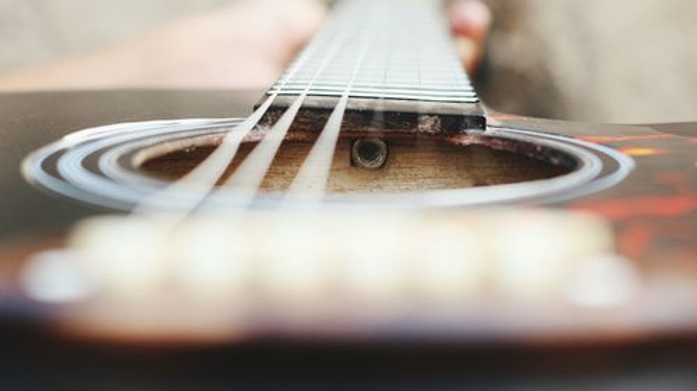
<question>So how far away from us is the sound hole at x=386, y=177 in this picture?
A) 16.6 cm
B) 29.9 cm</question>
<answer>B)</answer>
